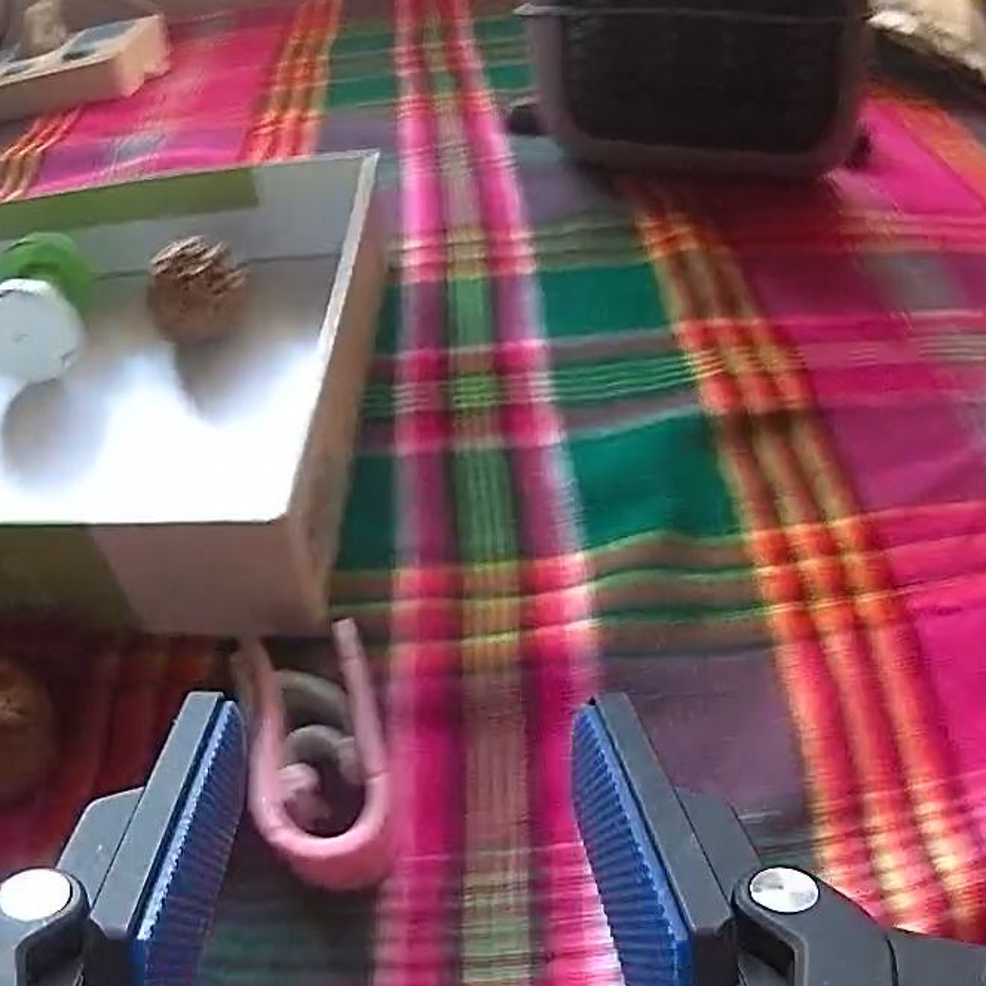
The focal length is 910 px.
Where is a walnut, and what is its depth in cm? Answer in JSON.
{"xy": [195, 278], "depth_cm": 24.2}
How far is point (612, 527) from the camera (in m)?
0.192
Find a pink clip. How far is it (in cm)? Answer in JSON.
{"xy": [360, 854], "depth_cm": 13.4}
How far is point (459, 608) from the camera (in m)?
0.183
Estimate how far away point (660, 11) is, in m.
0.251
